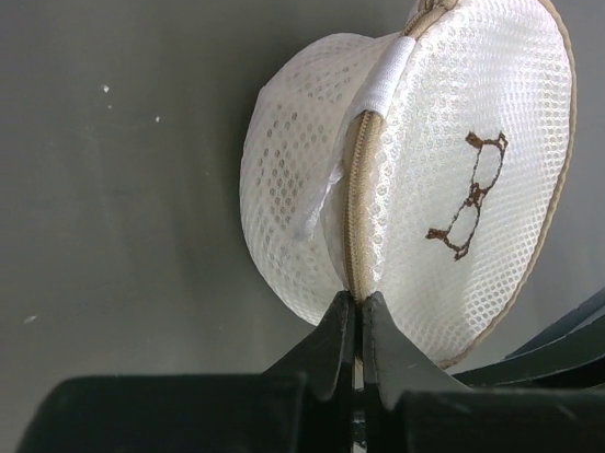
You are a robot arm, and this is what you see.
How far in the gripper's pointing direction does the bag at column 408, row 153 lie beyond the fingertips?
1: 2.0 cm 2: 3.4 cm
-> 2
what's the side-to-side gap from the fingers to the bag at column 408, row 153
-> 1.6 cm right
